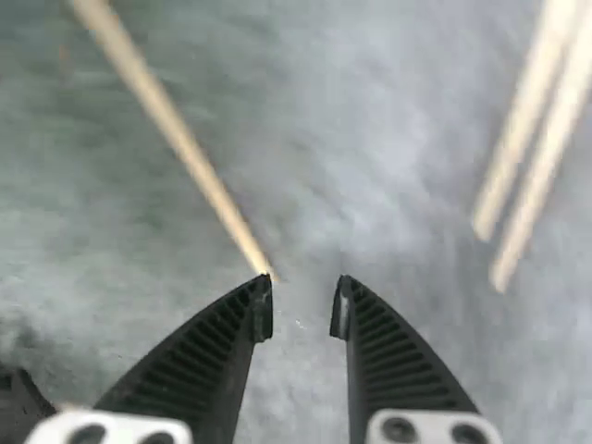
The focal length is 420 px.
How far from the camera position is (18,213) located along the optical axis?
0.551 feet

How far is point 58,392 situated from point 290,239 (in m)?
0.13

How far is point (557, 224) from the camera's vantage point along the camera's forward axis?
7.15 inches

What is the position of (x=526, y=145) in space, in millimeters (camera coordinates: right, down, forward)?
(90, -31, 170)

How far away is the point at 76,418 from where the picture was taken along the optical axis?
7.1cm

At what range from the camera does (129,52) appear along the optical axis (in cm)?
15.2

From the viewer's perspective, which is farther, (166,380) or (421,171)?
(421,171)

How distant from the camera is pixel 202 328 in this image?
103mm

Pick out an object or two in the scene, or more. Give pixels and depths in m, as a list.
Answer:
- loose chopstick (166,120): 0.160 m

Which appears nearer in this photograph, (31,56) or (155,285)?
(31,56)

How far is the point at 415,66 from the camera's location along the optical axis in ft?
0.52

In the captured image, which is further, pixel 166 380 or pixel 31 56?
pixel 31 56

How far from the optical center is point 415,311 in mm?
191

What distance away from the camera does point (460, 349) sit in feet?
0.65

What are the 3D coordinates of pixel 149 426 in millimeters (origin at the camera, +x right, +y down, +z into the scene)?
(-26, 34, 70)

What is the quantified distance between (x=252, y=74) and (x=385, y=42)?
0.05 meters

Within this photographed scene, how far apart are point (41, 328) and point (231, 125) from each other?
0.12 metres

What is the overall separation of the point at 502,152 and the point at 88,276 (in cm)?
18.0
